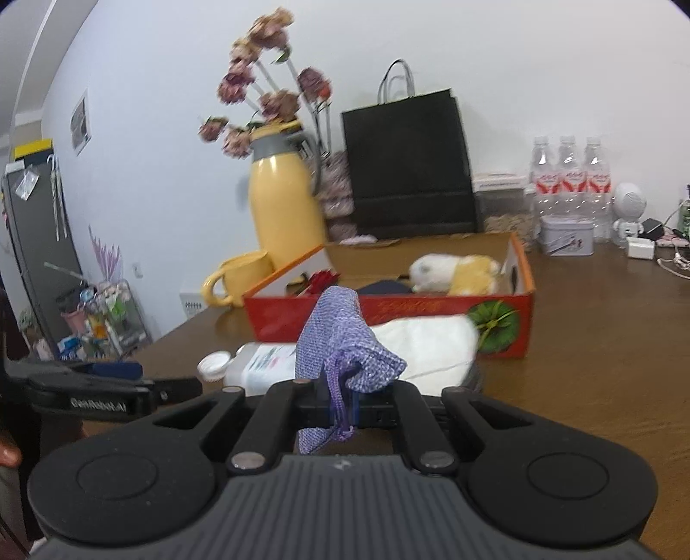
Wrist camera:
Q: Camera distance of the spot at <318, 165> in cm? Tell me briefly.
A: About 55.3 cm.
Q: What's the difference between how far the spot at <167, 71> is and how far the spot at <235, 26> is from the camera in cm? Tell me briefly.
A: Close to 17.8 cm.
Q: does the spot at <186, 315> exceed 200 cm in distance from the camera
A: No.
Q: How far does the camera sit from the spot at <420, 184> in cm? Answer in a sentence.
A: It's 59.9 cm away.
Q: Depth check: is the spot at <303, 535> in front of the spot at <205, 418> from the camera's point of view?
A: Yes.
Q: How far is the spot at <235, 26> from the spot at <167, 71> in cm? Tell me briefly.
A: About 38.7 cm.
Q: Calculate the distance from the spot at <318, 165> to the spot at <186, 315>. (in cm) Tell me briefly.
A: Somewhere around 109.7 cm.
